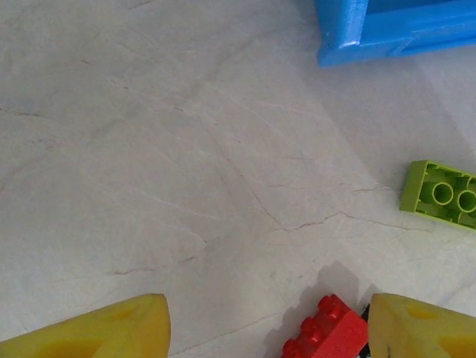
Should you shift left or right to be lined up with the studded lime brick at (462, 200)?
Right
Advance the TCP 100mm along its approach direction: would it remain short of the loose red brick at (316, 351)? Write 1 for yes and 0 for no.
0
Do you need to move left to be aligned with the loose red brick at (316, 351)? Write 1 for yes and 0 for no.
0
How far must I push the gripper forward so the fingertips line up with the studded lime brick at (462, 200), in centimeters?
13.5cm
